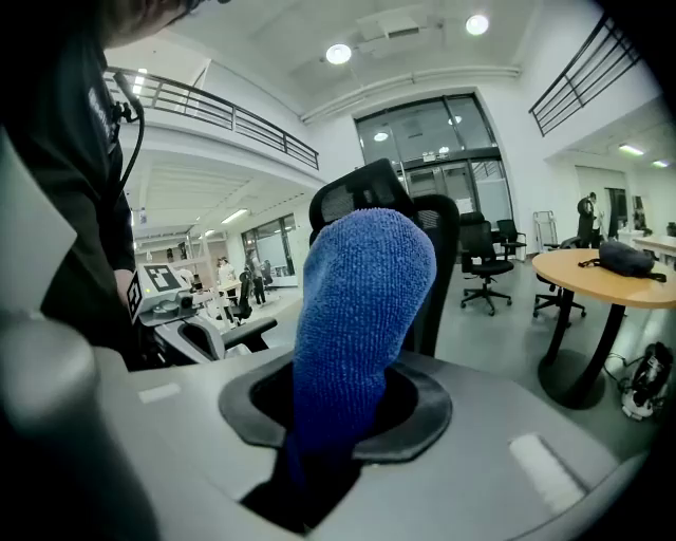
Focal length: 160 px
1. If you measured from the camera, would the spot at pixel (265,229) or the spot at pixel (293,239) be closer?
spot at pixel (293,239)
2. If you measured from the camera, would the spot at pixel (482,323) or the spot at pixel (284,138) be closer?
spot at pixel (482,323)
3. If you measured from the camera, would the spot at pixel (484,303) or the spot at pixel (312,141) be closer?
spot at pixel (484,303)
4. Give me the range from the camera to the spot at pixel (424,318). [feet]
1.1
5. How much distance lies between the spot at pixel (284,138) and the spot at pixel (484,303), point to point? [feet]
15.0
